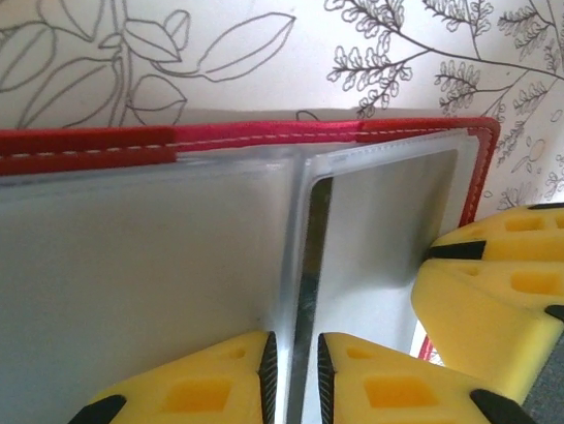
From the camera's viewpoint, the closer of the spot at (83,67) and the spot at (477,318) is the spot at (83,67).
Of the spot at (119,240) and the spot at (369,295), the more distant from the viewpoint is the spot at (369,295).
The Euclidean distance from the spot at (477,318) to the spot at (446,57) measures 6 centimetres.
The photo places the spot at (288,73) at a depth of 8 centimetres.
